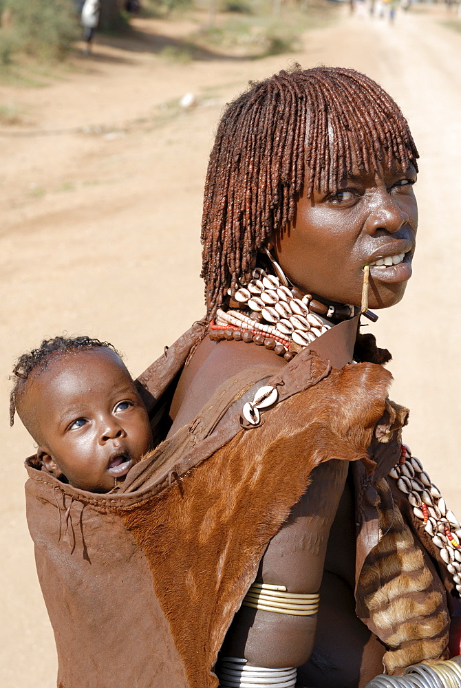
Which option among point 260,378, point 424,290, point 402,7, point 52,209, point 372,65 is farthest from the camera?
point 402,7

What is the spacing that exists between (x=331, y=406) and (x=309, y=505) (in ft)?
0.56

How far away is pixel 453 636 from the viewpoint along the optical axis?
1.76 meters

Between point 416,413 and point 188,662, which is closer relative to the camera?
point 188,662

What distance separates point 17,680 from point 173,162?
9.38 meters

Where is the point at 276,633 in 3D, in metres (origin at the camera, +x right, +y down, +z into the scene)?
(0.08, 0.49, 1.33)

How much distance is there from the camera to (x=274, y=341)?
5.24ft

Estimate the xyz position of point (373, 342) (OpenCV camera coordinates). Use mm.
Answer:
(361, -4, 1968)

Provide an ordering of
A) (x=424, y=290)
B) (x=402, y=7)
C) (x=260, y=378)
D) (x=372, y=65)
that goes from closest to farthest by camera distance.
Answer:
(x=260, y=378)
(x=424, y=290)
(x=372, y=65)
(x=402, y=7)

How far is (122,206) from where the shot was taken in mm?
9977

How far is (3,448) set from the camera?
204 inches

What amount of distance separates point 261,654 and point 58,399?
70cm

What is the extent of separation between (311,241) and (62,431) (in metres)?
0.66

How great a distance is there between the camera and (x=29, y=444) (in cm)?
519

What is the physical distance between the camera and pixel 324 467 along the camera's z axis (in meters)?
1.32

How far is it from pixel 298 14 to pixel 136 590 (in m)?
44.8

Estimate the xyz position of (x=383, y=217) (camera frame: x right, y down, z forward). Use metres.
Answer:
(0.31, -0.26, 1.59)

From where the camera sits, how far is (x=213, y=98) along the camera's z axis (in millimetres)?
17281

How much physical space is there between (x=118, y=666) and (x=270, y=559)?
0.45 m

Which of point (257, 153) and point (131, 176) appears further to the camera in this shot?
point (131, 176)

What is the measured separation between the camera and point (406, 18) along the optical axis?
45.3 metres

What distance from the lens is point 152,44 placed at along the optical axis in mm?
26594

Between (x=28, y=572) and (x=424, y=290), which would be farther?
(x=424, y=290)
